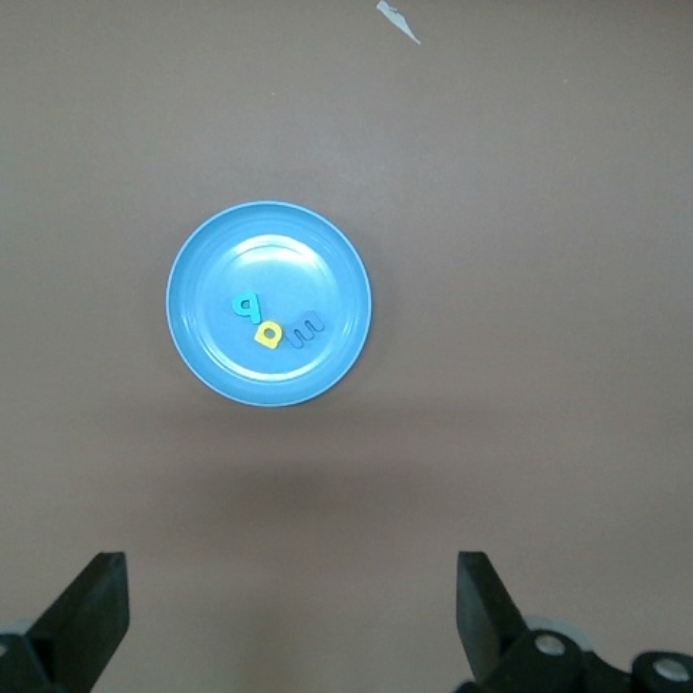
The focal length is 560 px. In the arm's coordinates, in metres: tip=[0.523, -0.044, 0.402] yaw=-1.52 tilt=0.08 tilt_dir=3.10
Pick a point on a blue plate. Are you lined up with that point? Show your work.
Blue plate: pixel (269, 285)
Where the gripper would land: (322, 349)
Offset right in the image ≈ -0.052 m
Offset up in the image ≈ 0.065 m
Image right, in the arm's axes = (cos(yaw), sin(yaw)) = (cos(-1.52), sin(-1.52)) = (0.051, -0.999)
Image up, in the arm's axes = (-sin(yaw), cos(yaw)) = (0.999, 0.051)
Move = offset right * image right + offset up * image up = -0.052 * (0.051, -0.999) + 0.065 * (0.999, 0.051) = (0.062, 0.055) m
Target = tip + move = (0.523, -0.044) + (0.062, 0.055) = (0.585, 0.011) m
Distance to move = sqrt(0.062^2 + 0.055^2) = 0.083 m
Lined up (within 0.02 m)? 0.083 >= 0.02, so no
